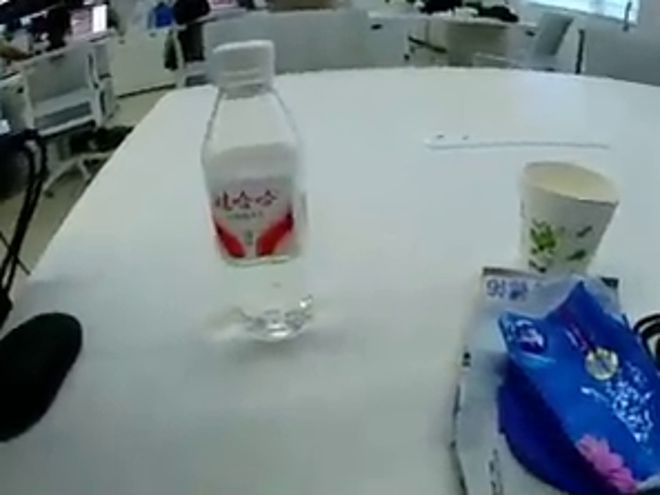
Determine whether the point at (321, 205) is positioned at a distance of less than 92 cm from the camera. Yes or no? Yes
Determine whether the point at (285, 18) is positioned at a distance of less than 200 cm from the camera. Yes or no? Yes
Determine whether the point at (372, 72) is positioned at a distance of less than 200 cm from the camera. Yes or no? Yes
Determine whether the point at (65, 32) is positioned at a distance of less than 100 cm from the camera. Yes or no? No
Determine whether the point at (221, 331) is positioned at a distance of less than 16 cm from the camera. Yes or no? No
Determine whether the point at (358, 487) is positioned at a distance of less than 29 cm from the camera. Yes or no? Yes
